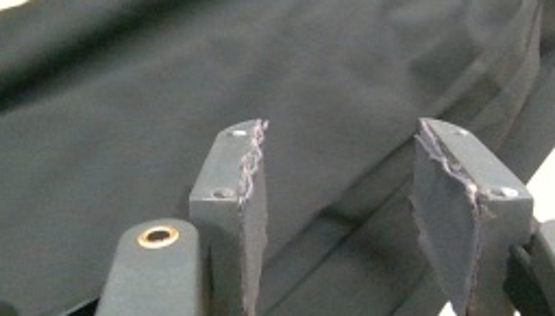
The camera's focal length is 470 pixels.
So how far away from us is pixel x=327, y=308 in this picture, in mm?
142 mm.
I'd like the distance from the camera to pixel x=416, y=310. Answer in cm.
14 cm.
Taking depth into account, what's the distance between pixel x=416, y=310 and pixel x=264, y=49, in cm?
12 cm.
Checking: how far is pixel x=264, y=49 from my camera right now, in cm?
20 cm.
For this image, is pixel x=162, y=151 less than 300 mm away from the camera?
Yep.
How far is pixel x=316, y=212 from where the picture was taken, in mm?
164 mm.
